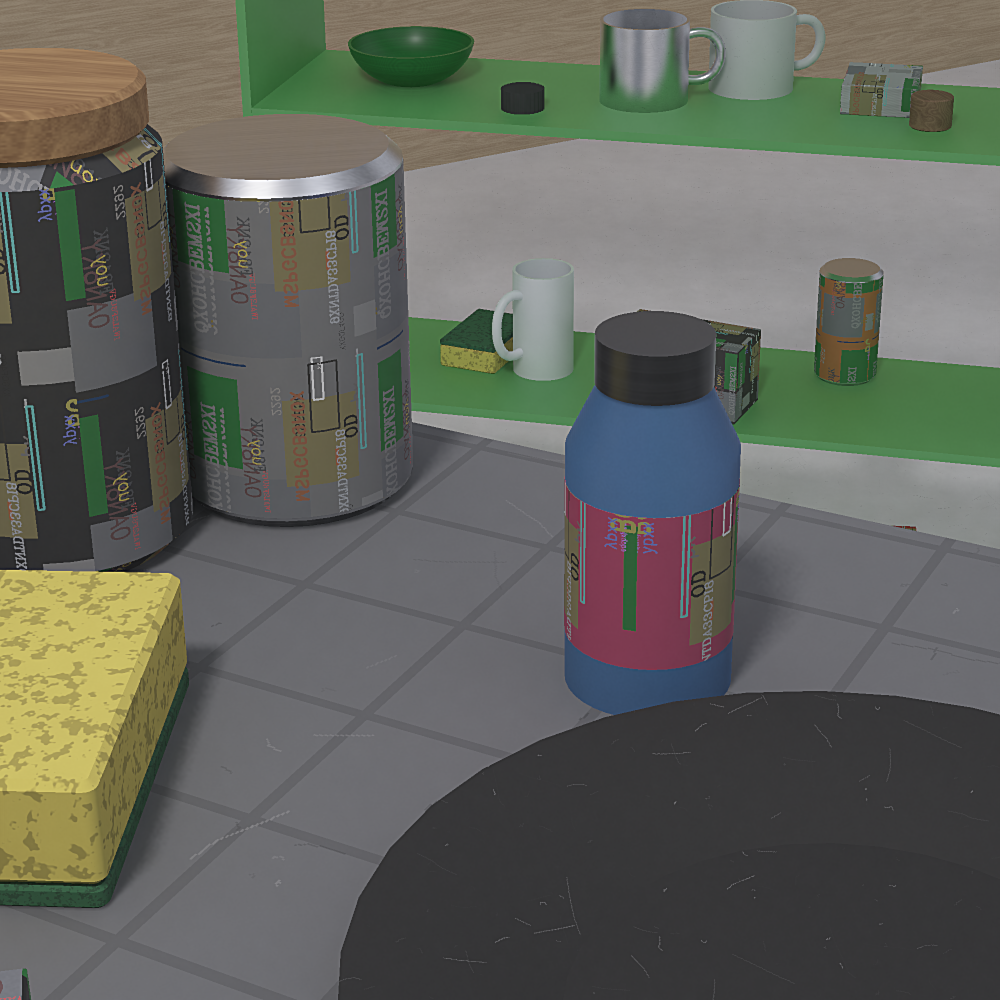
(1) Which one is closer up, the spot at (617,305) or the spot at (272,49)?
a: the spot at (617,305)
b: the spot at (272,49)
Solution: b
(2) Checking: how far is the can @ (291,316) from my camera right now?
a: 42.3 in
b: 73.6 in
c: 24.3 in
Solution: c
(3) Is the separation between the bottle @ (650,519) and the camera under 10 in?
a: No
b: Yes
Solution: a
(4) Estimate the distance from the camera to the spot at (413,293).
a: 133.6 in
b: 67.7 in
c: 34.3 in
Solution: a
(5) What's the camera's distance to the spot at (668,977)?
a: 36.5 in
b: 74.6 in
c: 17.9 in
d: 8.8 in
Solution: c
